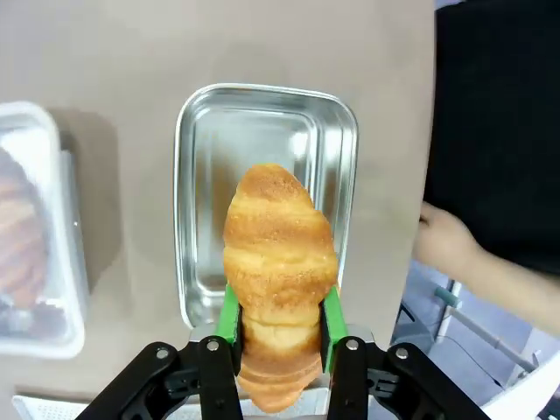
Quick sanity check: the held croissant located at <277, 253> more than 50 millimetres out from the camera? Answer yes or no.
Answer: Yes.
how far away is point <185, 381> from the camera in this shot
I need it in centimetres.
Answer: 9.3 centimetres.
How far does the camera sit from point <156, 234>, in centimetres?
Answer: 25.4 centimetres.
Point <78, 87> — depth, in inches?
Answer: 8.0 inches.
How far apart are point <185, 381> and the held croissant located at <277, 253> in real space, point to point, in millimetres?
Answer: 59 millimetres.
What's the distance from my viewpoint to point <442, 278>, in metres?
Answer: 1.616 metres.
